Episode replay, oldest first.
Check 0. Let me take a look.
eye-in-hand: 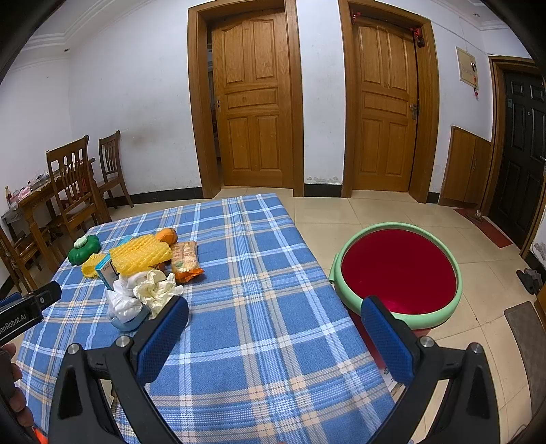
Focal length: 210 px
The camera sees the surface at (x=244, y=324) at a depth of 21.5 cm.
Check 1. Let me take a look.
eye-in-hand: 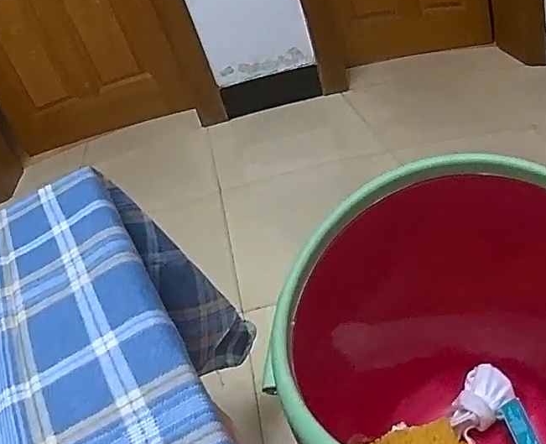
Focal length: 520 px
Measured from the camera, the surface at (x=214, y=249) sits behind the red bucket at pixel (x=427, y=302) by 84.1 cm.
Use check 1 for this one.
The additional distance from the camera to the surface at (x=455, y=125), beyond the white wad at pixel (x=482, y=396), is 111.2 cm.
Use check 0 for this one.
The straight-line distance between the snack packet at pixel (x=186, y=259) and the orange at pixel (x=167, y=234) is 6.2 cm.
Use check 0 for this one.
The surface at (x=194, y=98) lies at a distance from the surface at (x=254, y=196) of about 161.0 cm.
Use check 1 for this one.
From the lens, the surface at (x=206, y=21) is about 164.4 cm away.
